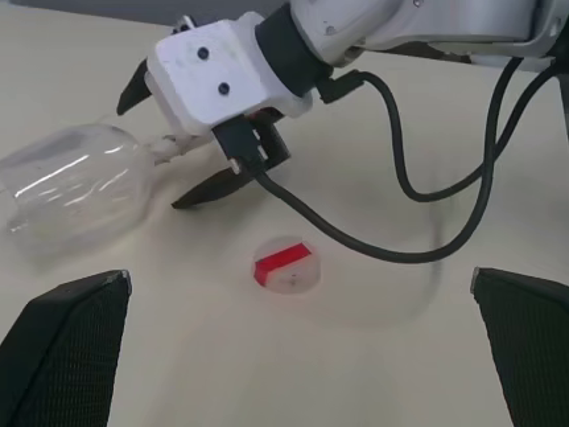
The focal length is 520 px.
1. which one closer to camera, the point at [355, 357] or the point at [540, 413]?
point at [540, 413]
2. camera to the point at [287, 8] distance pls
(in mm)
279
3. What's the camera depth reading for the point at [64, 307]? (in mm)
74
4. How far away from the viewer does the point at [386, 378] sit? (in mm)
239
